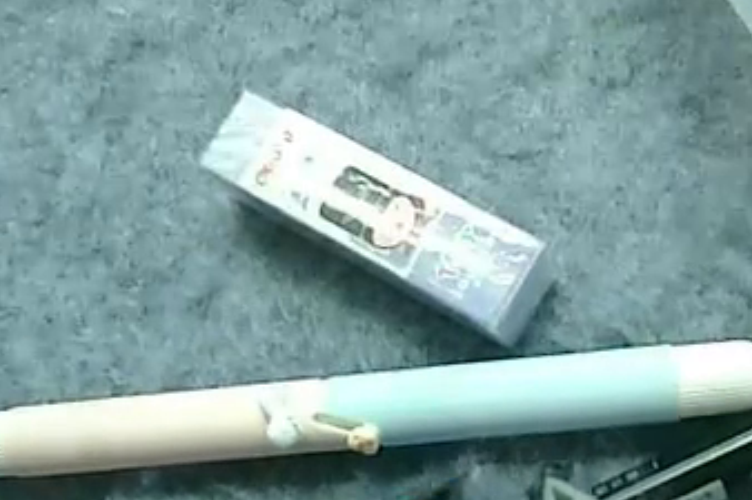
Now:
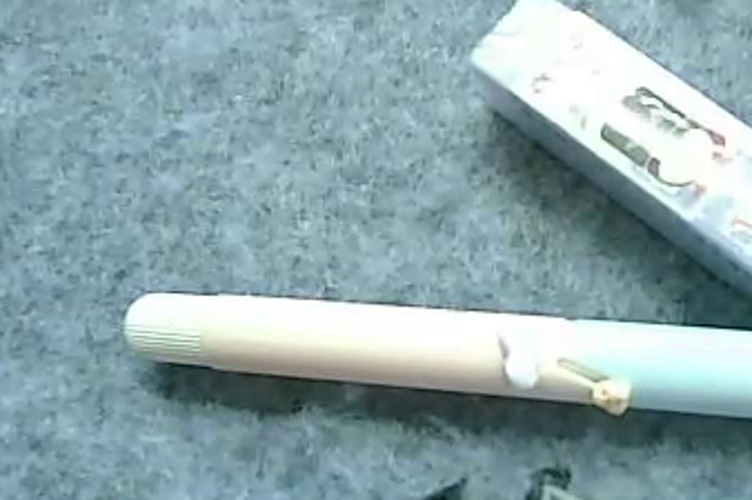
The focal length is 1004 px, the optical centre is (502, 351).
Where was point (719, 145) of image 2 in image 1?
[420, 207]
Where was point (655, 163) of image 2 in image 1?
[369, 231]
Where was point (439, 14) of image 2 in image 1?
[179, 121]
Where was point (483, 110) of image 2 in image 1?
[230, 201]
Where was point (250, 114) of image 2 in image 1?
[23, 237]
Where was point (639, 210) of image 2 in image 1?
[373, 271]
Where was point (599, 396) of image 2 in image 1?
[353, 441]
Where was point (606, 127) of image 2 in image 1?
[324, 206]
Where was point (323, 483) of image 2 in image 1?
out of view
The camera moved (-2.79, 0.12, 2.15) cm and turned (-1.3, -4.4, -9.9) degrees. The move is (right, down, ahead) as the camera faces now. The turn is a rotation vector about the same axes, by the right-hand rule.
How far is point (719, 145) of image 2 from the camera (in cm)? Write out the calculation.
Same point in image 1: (420, 207)
Lens distortion: small
Corrected for the turn = (420, 207) rotated by (1.3, 4.4, 9.9) degrees = (525, 179)
Parallax in x = 525 - 719 = -194 px
Pixels from centre = 525 - 502 = 23 px
Depth = (focal length × move right - pixels from centre × move ahead) / parallax = (1004 × (-2.79) - 23 × 2.15) / (-194) = (-2801.16 - 49.45) / (-194) = -2850.61 / (-194) = 14.7 cm
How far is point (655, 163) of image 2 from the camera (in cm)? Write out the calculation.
Same point in image 1: (369, 231)
Lens distortion: small
Corrected for the turn = (369, 231) rotated by (1.3, 4.4, 9.9) degrees = (471, 194)
Parallax in x = 471 - 655 = -184 px
Pixels from centre = 471 - 502 = -31 px
Depth = (focal length × move right - pixels from centre × move ahead) / parallax = (1004 × (-2.79) - (-31) × 2.15) / (-184) = (-2801.16 - (-66.65)) / (-184) = -2734.51 / (-184) = 14.9 cm
